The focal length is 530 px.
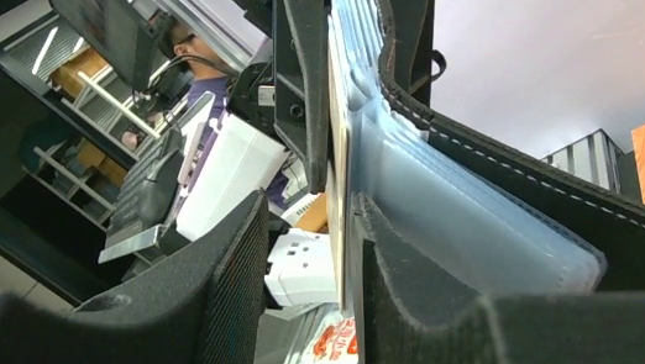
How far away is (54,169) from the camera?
4.323m

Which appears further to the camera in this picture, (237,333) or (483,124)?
(483,124)

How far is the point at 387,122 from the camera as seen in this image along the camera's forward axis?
0.438 feet

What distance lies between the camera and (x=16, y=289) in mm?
3798

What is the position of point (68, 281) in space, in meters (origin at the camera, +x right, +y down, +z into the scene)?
(-1.791, 0.700, 3.846)

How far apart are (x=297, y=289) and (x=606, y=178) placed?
15.10 inches

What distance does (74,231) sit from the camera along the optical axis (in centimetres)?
434.0

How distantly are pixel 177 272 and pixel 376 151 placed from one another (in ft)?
0.206

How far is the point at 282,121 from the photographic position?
0.238 metres

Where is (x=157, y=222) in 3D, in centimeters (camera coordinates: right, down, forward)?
(-18.7, 4.5, 61.5)

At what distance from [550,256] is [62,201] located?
4.743 meters

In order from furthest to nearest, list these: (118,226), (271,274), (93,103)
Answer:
(93,103) > (118,226) > (271,274)

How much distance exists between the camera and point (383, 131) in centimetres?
13.3

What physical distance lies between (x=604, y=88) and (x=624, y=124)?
0.058 meters

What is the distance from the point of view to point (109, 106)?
13.709 ft

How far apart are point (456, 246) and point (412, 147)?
25 mm

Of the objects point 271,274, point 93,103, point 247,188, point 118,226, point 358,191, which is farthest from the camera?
point 93,103

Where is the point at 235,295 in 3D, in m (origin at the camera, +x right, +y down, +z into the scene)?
(-0.016, 0.021, 0.100)

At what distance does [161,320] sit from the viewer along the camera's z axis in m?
0.064

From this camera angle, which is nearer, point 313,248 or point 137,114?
point 313,248

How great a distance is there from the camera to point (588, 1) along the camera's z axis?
568 mm

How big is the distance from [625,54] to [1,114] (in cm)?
468.1

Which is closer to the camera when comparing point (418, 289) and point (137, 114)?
point (418, 289)
